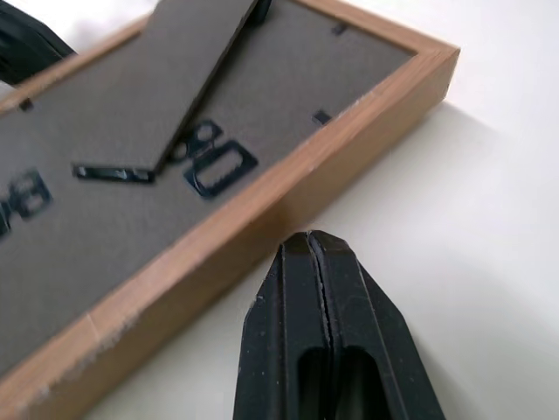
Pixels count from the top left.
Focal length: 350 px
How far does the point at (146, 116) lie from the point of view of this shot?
125 mm.
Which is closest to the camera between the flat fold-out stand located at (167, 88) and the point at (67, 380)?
The point at (67, 380) is nearer.
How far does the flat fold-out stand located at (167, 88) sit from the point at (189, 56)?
~17 mm
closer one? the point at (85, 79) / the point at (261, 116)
It's the point at (261, 116).
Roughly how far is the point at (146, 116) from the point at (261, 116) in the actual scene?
Roughly 44 mm.
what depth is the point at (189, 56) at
Depth: 136 mm.
